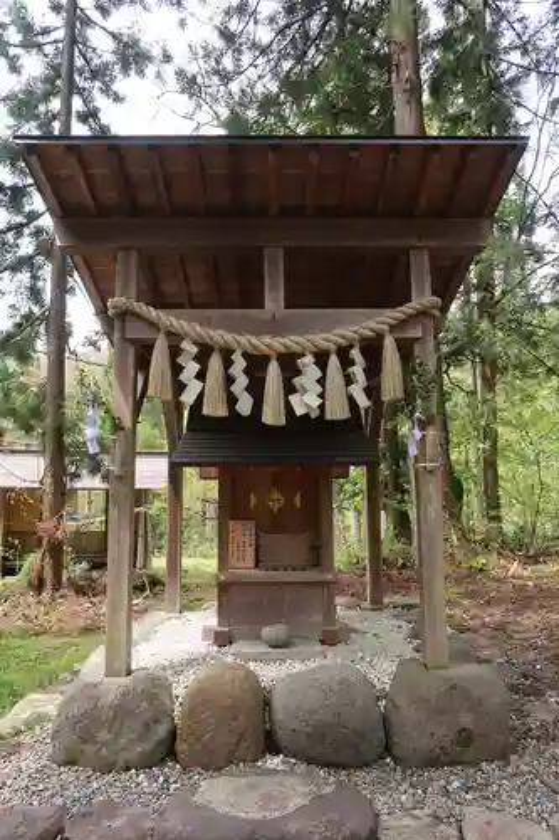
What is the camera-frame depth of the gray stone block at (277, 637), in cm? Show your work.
Opposite edges: (260, 635), (290, 635)
Real size across the line of sight: about 22.9 cm
Size in pixels = 290 - 260 = 30 px
Focal length: about 630 px
Distance = focal length * real size / size in pixels = 630 * 22.9 / 30 = 480.9 cm
